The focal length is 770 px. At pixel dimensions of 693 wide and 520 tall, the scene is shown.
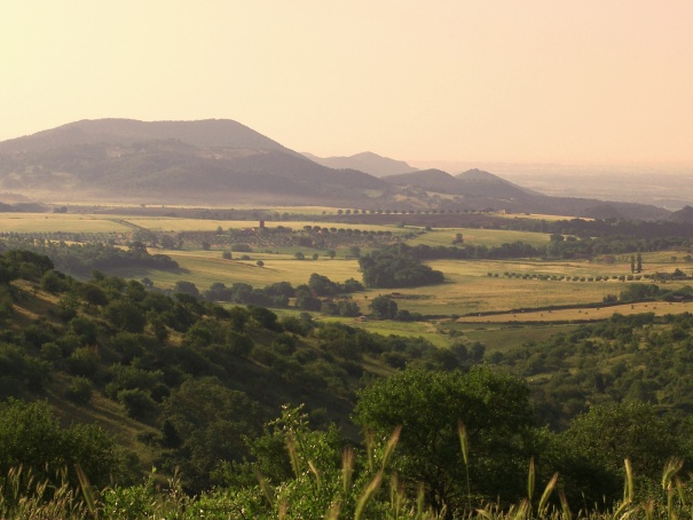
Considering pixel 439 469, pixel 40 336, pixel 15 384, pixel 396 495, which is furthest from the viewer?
pixel 40 336

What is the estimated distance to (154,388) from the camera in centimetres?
6809

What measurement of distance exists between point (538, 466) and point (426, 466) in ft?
20.2

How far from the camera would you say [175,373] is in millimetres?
74028

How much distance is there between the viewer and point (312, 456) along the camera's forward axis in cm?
1145

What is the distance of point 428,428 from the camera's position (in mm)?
33984

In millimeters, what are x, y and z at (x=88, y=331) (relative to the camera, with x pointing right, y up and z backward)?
(-25118, -7003, -75648)

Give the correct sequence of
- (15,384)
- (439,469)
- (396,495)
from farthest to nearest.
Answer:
(15,384) → (439,469) → (396,495)

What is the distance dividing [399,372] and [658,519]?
90.0 feet

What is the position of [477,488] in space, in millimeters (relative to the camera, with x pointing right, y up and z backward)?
(5513, -9652, -32420)

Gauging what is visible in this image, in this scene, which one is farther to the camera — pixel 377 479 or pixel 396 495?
pixel 396 495

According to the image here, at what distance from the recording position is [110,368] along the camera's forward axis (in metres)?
69.4

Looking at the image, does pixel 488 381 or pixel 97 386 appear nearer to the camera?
pixel 488 381

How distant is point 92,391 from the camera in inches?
2481

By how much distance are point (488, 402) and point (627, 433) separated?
19.3m

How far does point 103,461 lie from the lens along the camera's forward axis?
107 ft

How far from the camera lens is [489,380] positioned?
120ft

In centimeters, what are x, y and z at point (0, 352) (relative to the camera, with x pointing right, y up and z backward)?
(-2669, -714, -5994)

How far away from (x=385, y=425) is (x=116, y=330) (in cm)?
5235

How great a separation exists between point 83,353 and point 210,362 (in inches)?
550

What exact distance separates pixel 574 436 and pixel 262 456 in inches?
986

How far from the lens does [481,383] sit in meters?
35.9

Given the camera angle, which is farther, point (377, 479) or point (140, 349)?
point (140, 349)
